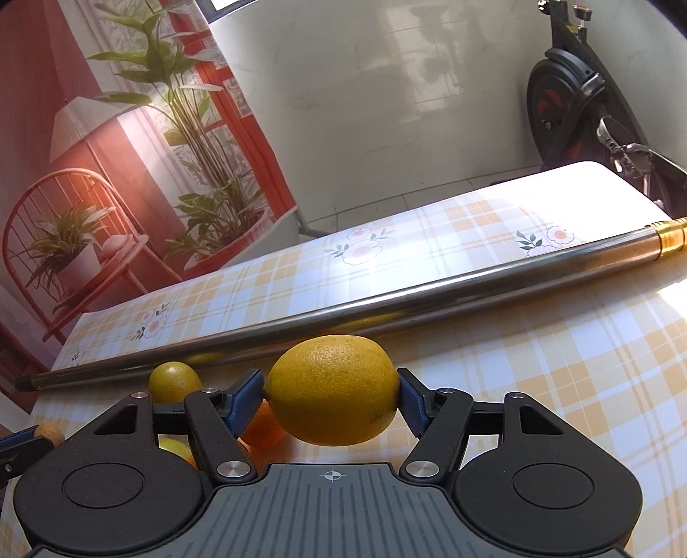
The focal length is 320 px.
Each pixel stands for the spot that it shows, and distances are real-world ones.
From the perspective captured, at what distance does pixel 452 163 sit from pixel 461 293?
4.005 feet

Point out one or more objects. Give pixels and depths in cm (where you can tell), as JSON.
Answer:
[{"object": "large yellow citrus", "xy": [332, 391], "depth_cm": 11.4}, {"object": "kiwi", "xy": [49, 432]}]

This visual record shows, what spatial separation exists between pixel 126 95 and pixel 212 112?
0.280 m

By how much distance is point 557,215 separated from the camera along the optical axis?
0.797 ft

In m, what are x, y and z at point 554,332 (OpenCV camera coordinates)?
(0.146, 0.020, 0.172)

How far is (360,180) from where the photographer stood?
4.163ft

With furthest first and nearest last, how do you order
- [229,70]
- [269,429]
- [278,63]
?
[278,63] > [229,70] > [269,429]

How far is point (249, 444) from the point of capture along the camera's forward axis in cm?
18.5

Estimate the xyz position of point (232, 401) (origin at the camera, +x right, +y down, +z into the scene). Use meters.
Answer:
(-0.033, 0.034, 0.100)

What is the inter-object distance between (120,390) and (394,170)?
4.070 ft

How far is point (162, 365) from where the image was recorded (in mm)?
228

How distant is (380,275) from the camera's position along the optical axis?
276 mm

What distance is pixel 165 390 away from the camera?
0.217 m

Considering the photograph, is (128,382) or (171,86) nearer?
(128,382)

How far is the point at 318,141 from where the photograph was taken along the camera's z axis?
1145 mm

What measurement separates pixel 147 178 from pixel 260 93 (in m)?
0.556

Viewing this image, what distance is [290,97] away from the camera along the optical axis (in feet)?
3.343

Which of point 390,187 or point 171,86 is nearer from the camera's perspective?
point 171,86
